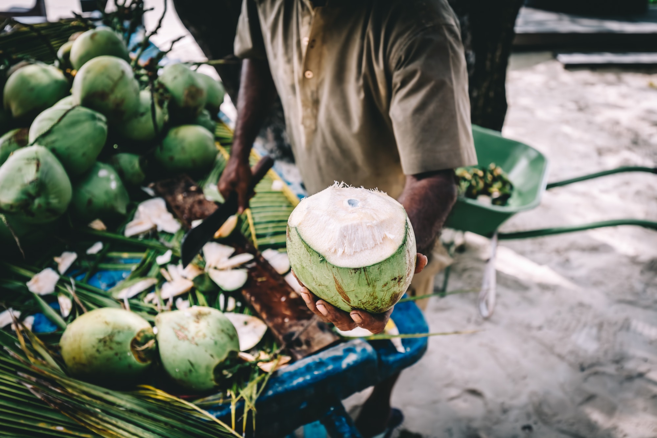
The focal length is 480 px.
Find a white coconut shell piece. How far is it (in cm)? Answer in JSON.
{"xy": [151, 218], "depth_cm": 112.6}
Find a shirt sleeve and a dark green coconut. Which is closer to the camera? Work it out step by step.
Shirt sleeve: pixel (431, 102), depth ≈ 83.4 cm
Dark green coconut: pixel (71, 135), depth ≈ 100.1 cm
Depths: 83.4 < 100.1
Closer: shirt sleeve
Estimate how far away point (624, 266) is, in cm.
179.9
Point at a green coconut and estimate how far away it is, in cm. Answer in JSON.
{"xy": [352, 247], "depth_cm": 65.2}
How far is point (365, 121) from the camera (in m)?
0.961
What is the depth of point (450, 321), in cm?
162.8
